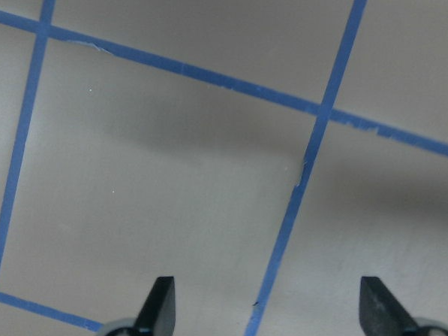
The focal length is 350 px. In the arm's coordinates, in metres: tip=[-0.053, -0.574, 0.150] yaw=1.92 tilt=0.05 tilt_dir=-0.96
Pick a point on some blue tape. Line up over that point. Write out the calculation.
Blue tape: at (91, 325)
Where the gripper would land: (260, 208)
Gap right in the image ~ -0.158 m
Gap up in the image ~ -0.114 m
Image right, in the arm's axes = (cos(yaw), sin(yaw)) = (cos(1.92), sin(1.92)) = (-0.342, 0.940)
Image up, in the arm's axes = (-sin(yaw), cos(yaw)) = (-0.940, -0.342)
Move = gap right * image right + gap up * image up = -0.158 * (-0.342, 0.940) + (-0.114) * (-0.940, -0.342) = (0.161, -0.110) m
Goal = tip + move = (-0.053, -0.574) + (0.161, -0.110) = (0.108, -0.684) m
Distance to move = sqrt(0.161**2 + (-0.110)**2) = 0.195 m
Lined up before the move (within 0.02 m)? 0.195 >= 0.02, so no
